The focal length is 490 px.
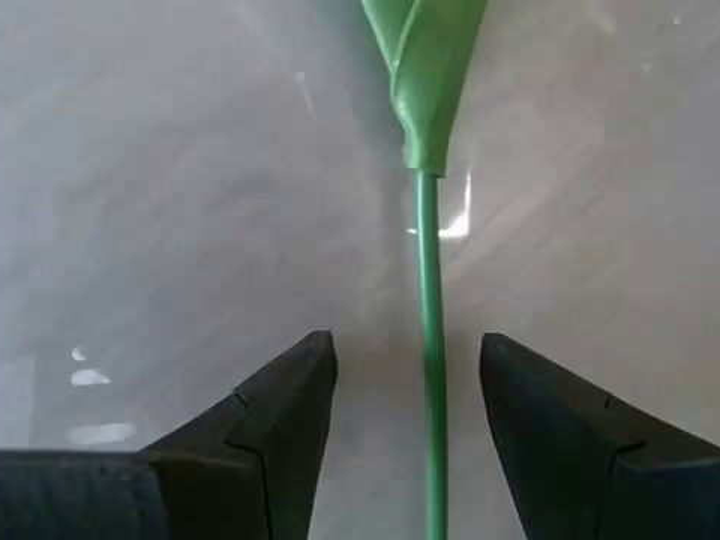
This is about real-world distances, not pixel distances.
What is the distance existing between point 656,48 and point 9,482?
0.146 metres

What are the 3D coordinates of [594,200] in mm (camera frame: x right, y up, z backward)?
(56, 17, -115)

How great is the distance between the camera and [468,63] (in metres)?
0.103

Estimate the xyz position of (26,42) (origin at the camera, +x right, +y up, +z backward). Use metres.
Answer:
(-0.064, 0.044, -0.094)

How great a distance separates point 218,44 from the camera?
0.100 metres

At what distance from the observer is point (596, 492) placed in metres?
0.062

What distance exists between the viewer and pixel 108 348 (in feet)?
0.321

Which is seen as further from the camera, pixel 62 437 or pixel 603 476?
pixel 62 437

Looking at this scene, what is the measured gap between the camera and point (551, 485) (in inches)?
2.89

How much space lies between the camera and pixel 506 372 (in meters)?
0.088

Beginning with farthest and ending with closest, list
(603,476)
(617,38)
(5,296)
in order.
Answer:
(617,38) → (5,296) → (603,476)

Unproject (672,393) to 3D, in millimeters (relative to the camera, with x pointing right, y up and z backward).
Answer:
(79, -31, -120)

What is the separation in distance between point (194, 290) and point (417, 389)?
53mm

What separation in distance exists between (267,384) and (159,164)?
0.171ft

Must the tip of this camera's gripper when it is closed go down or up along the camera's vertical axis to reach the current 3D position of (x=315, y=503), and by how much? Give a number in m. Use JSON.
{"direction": "down", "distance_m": 0.031}

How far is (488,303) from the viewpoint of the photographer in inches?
4.37

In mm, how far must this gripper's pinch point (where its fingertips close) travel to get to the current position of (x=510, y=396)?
27

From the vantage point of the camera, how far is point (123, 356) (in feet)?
0.323

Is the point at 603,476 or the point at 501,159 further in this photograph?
the point at 501,159

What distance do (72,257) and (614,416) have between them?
0.100m

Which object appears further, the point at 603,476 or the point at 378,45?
the point at 378,45

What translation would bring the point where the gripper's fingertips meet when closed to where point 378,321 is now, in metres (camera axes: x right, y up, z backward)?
(-0.008, 0.009, 0.002)

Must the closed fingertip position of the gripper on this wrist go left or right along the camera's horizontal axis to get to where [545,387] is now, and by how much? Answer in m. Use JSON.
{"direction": "right", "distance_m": 0.017}

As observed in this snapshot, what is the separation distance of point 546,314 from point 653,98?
6.0cm

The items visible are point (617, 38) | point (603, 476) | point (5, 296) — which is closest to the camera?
point (603, 476)

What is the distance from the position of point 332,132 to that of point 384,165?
0.044 ft

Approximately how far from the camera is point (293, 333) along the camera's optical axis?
10.4cm
